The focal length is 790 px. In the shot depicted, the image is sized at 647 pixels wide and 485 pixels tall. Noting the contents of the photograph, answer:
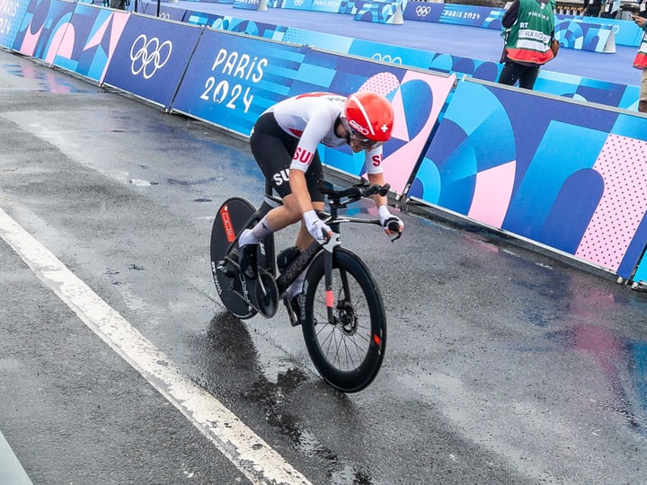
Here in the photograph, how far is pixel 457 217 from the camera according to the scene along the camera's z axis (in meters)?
8.73

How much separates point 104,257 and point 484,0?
4226cm

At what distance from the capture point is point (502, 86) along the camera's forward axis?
860cm

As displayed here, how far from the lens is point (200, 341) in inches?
207

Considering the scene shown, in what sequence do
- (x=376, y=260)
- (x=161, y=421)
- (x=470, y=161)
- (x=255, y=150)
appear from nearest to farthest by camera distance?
(x=161, y=421) → (x=255, y=150) → (x=376, y=260) → (x=470, y=161)

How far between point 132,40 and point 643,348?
1166cm

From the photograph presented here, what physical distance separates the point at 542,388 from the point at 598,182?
10.2 feet

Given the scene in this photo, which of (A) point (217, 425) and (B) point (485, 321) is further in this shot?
(B) point (485, 321)

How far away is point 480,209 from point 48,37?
43.5 ft

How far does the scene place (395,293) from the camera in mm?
6421

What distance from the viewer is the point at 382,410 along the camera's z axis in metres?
4.54

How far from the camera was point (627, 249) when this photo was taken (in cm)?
701

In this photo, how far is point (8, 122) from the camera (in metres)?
11.6

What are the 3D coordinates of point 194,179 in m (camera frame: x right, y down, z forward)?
(-1.52, -0.75, 9.48)

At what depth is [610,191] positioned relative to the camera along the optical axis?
287 inches

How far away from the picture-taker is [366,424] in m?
4.38

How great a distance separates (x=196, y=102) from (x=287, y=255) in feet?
27.4

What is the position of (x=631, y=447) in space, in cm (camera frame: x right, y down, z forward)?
(170, 114, 432)

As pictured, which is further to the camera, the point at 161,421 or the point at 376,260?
the point at 376,260

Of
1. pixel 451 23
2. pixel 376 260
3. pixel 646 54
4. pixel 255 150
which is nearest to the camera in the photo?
pixel 255 150

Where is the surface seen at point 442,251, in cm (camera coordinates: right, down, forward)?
(115, 8, 760)

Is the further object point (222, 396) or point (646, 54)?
point (646, 54)

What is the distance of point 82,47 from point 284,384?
13.6m
